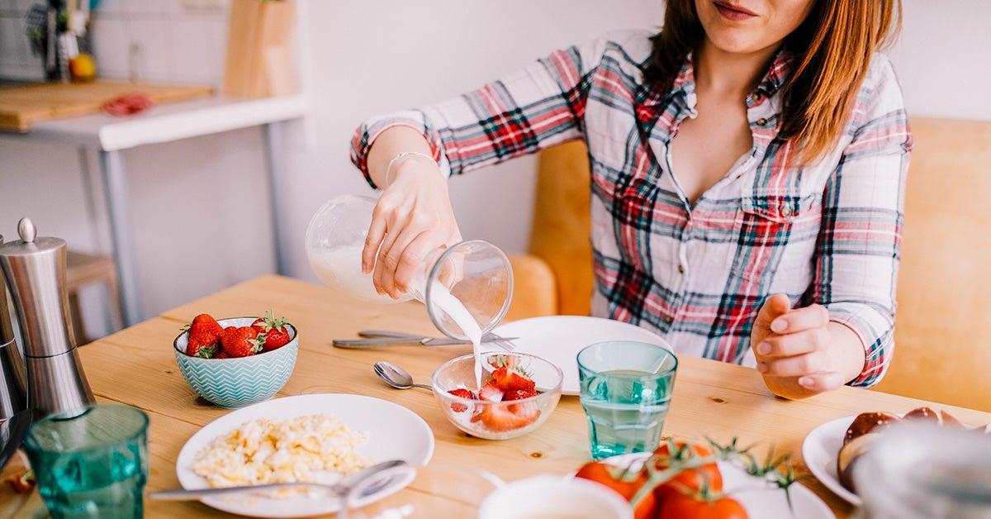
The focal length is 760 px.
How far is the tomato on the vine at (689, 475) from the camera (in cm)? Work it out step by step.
Edges: (654, 468), (719, 468)
Real size parallel to the image plane: about 4.6 cm
Apparent size = 719 - 654 = 65 px
Distance from the camera = focal length * real size / apparent size = 760 * 4.6 / 65 = 53.8 cm
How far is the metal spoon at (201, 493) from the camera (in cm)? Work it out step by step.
Edges: (149, 497), (409, 463)
Real size parallel to the image plane: about 22.0 cm
Apparent size = sqrt((409 - 149)^2 + (497 - 463)^2) = 262 px
Distance from the camera = focal length * real size / apparent size = 760 * 22.0 / 262 = 63.8 cm
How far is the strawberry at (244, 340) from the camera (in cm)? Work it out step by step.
Edges: (219, 342), (262, 342)
Real size parallel to the image plane: about 4.7 cm
Apparent size = 262 - 219 = 43 px
Distance from the camera = focal length * real size / apparent size = 760 * 4.7 / 43 = 83.1 cm
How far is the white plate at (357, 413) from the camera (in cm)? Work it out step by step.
Edges: (176, 471), (435, 439)
Real size parallel to the image plane: about 26.2 cm
Apparent size = sqrt((435 - 176)^2 + (471 - 439)^2) = 261 px
Distance from the camera = focal length * real size / apparent size = 760 * 26.2 / 261 = 76.3 cm
